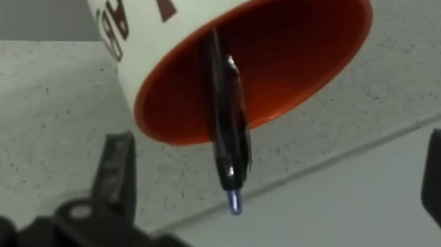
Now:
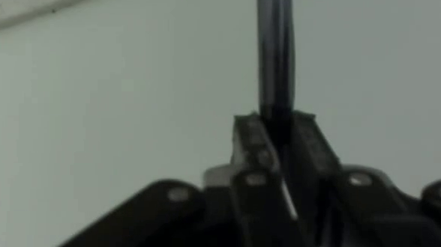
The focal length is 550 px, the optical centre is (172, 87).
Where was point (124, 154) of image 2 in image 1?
out of view
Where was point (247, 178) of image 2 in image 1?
on the gripper
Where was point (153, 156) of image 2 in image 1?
out of view
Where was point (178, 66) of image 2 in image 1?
out of view
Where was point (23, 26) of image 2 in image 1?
out of view
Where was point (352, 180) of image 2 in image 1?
on the gripper
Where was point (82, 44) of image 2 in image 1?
out of view
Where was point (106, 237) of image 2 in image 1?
on the gripper
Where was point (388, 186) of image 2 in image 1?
on the gripper
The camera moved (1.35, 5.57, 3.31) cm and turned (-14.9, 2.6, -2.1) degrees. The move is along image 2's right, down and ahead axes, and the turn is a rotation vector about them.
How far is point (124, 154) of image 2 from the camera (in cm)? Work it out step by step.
Match in image 1: out of view, so can't triangulate
Depth by eye ≈ 30.5 cm
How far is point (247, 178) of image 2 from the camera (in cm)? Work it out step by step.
Match in image 1: it moves with the camera, so can't triangulate
Depth by eye ≈ 12.9 cm
